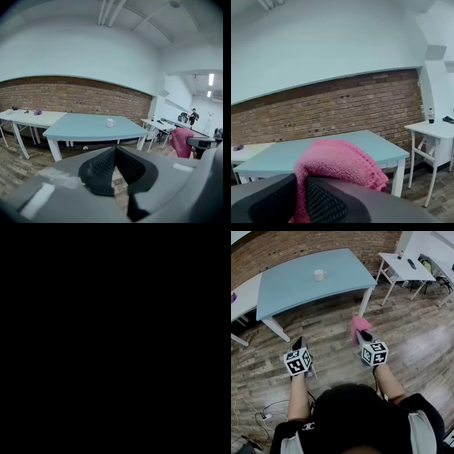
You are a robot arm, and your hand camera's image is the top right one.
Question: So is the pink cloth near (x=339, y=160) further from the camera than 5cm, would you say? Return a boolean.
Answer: true

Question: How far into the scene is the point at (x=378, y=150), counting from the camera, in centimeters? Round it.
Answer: It's 74cm away.

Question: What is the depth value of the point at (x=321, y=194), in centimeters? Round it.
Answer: It's 7cm away.

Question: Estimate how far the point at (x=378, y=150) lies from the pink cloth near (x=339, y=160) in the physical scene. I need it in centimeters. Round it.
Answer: About 72cm apart.

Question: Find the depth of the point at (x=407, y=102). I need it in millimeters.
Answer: Approximately 1484mm.

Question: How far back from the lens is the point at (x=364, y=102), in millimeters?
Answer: Approximately 1423mm.

